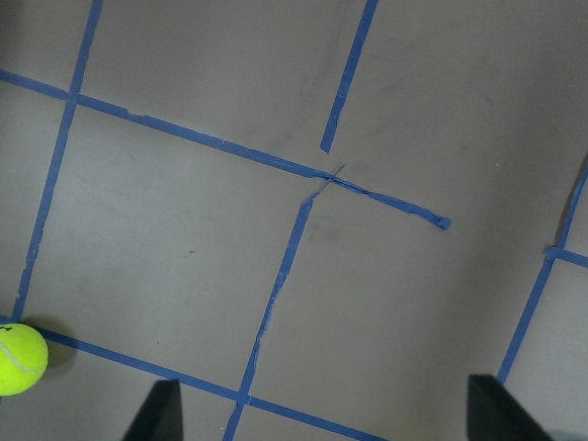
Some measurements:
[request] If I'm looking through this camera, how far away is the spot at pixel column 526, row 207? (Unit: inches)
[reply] 17.6 in
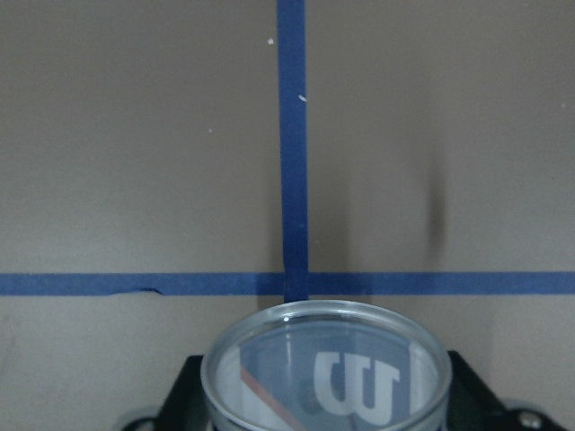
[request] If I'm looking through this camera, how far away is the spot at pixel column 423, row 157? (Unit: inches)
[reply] 5.9 in
